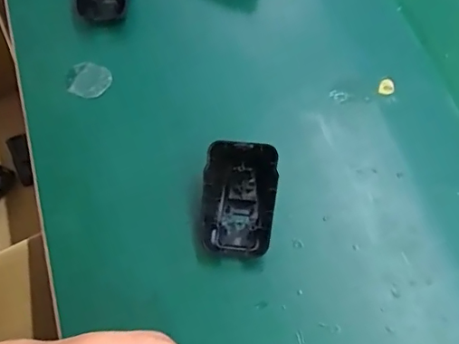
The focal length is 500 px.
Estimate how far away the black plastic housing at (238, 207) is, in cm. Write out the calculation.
Opposite edges: (245, 141), (234, 258)
Physical size: about 7.3 cm
Apparent size = sqrt((245 - 234)^2 + (258 - 141)^2) = 118 px
Depth = focal length * physical size / apparent size = 500 * 7.3 / 118 = 30.9 cm
